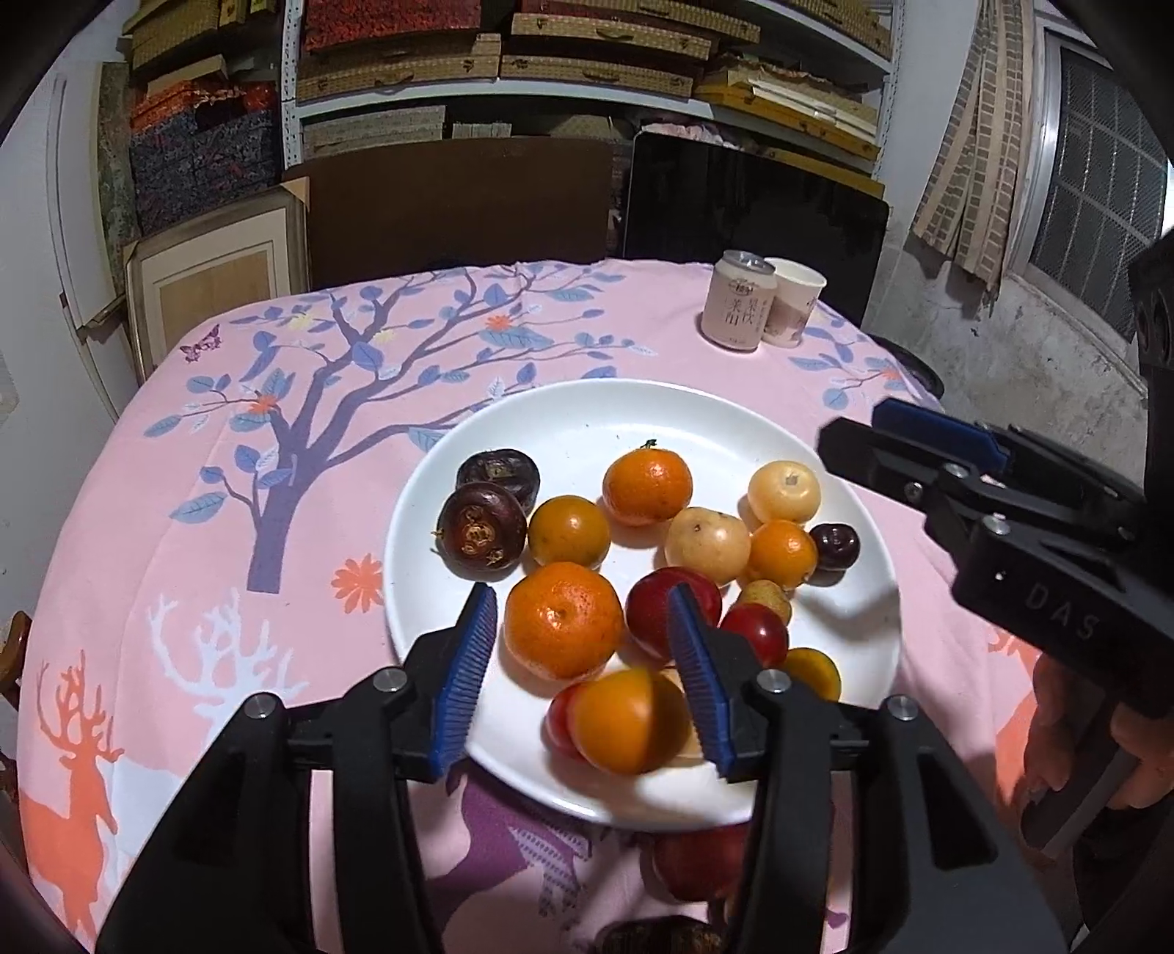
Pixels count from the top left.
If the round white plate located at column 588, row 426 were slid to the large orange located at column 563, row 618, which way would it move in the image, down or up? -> down
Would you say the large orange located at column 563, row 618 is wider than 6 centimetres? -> no
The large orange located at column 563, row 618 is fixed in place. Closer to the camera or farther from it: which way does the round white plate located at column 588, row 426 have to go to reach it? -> closer
